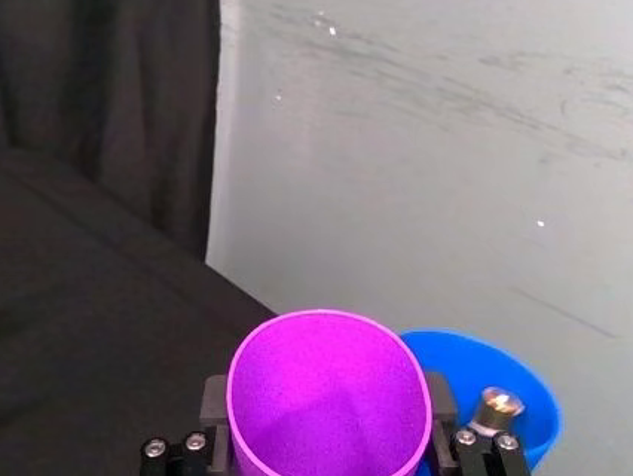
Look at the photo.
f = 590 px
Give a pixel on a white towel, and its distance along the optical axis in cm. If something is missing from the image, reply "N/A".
N/A
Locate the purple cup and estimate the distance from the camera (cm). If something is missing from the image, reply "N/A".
(327,421), 17.7 cm
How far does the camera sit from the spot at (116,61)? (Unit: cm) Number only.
79.9
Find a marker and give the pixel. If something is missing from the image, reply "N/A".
N/A
